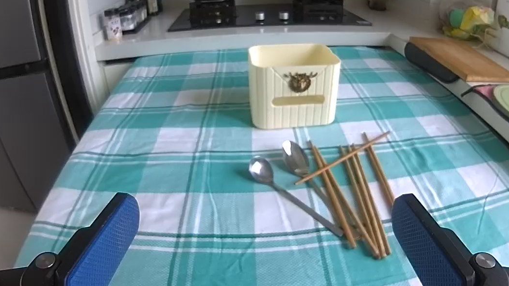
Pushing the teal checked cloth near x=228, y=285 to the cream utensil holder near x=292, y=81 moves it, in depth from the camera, farther
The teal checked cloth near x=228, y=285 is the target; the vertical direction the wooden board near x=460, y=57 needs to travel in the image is down.
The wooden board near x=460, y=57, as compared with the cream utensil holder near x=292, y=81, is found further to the right in the image.
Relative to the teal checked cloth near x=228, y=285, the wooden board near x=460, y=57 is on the right in the image.
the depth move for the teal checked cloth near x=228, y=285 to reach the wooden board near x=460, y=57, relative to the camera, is farther
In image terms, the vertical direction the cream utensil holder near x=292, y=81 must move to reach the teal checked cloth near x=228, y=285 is down.
